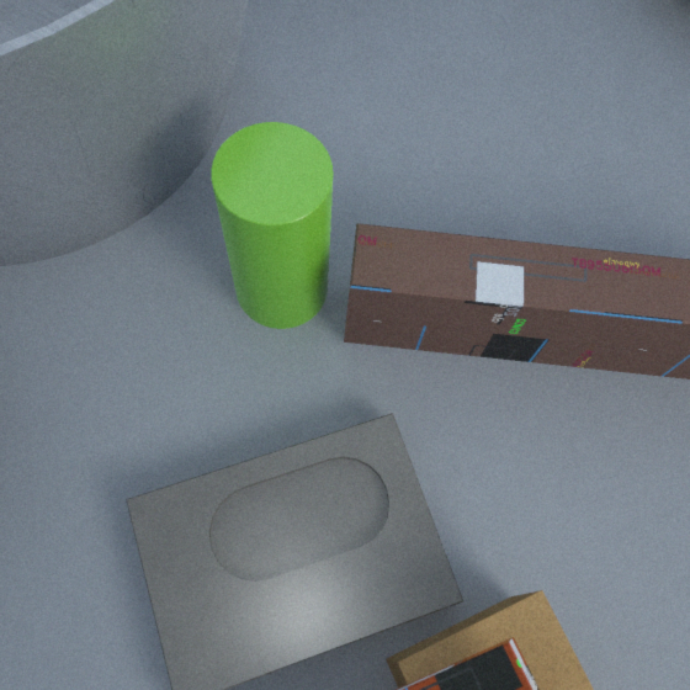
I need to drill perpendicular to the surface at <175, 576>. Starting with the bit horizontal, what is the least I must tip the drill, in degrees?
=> 90°.
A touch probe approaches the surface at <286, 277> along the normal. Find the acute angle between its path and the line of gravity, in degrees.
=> 90°.
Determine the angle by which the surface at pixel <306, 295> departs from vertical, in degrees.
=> 0°.
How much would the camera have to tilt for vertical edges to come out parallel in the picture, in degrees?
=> 69°.
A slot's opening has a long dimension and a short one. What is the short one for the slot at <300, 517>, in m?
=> 0.03 metres.
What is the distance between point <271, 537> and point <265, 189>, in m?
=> 0.12 metres.
